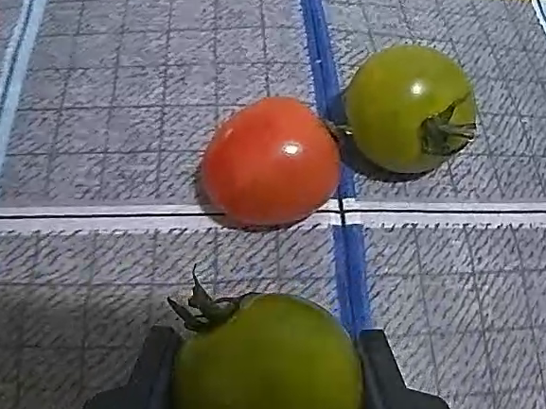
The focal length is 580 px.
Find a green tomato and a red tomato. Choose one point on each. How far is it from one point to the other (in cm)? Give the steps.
Green tomato: at (411, 105), depth ≈ 14.5 cm
Red tomato: at (269, 169), depth ≈ 13.7 cm
Offset in the image plane ≈ 4.0 cm
Depth offset = 14.5 − 13.7 = 0.8 cm
Distance = √(offset in the image plane² + depth offset²) = √(4.0² + 0.8²) = 4.1 cm
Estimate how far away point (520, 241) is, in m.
0.159
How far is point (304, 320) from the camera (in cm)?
9.9
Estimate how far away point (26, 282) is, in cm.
14.0
